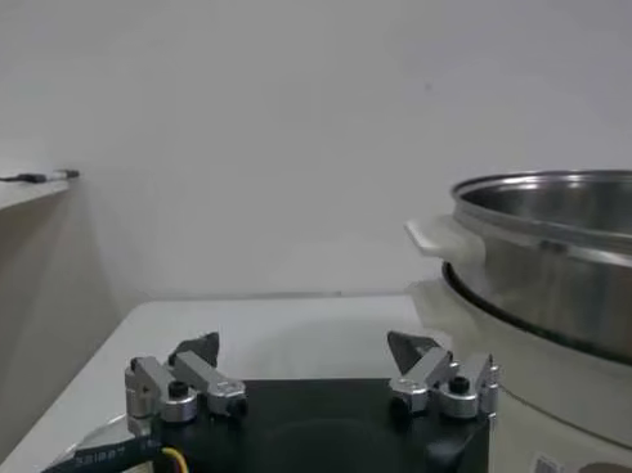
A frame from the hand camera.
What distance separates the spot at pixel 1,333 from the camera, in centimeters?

71.0 centimeters

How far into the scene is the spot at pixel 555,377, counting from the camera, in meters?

0.276 meters

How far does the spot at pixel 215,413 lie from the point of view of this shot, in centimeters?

15.2 centimeters

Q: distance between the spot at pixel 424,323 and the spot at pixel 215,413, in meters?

0.225 meters

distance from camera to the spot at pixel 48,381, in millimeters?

738 millimeters

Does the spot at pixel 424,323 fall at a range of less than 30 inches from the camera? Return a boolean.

true

